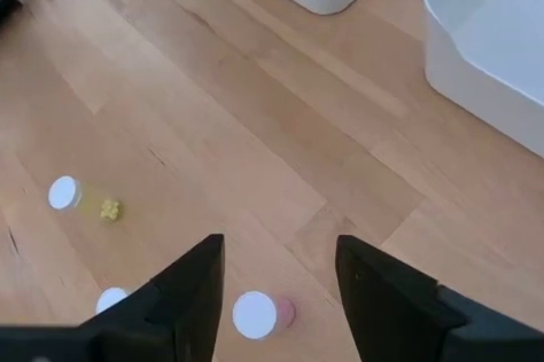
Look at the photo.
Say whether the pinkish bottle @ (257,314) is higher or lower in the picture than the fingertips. lower
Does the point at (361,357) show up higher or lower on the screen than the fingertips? lower
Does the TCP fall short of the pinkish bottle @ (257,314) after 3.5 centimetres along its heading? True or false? true
